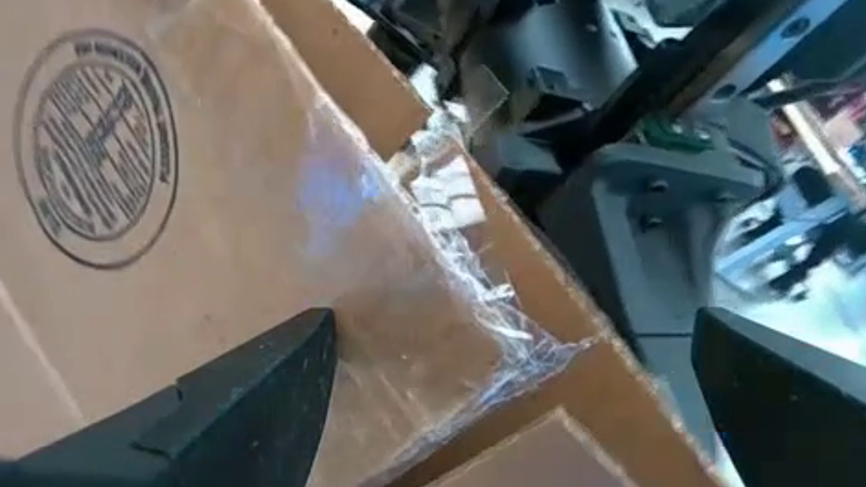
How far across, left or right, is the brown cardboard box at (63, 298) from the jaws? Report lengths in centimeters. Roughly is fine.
left 10 cm
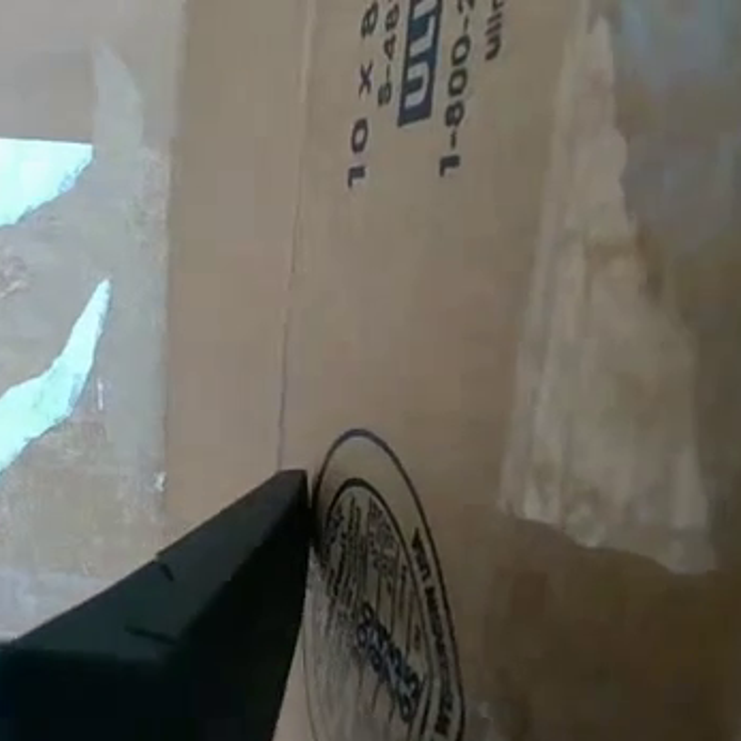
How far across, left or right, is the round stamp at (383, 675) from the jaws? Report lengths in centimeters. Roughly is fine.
left 1 cm
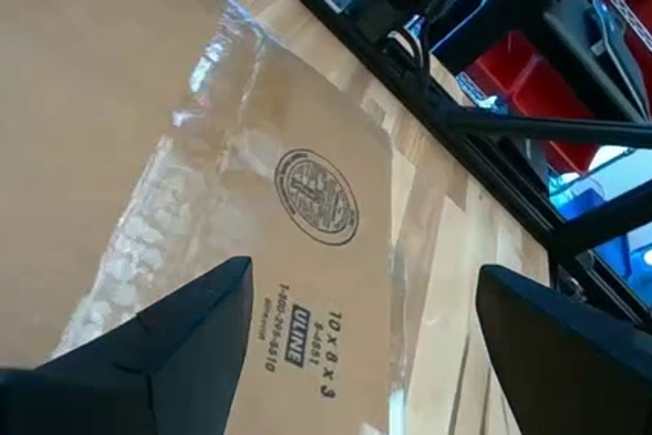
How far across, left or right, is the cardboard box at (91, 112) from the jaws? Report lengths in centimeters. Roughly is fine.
left 9 cm
